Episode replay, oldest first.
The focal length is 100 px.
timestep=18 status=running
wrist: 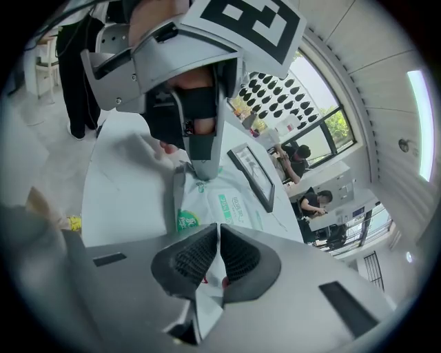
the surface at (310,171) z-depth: 2.084 m.
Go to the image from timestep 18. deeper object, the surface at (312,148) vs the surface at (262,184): The surface at (312,148).
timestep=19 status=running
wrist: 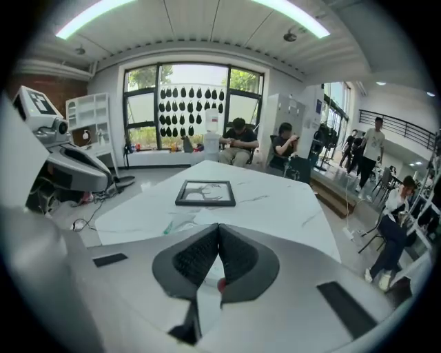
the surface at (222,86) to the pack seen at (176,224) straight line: 2.923 m.
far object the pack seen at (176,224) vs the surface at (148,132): The surface at (148,132).
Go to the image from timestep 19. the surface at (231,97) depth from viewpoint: 2.254 m.
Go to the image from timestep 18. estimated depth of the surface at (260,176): 0.332 m.
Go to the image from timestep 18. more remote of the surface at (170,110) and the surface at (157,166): The surface at (157,166).
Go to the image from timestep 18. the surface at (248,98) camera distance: 2.070 m.
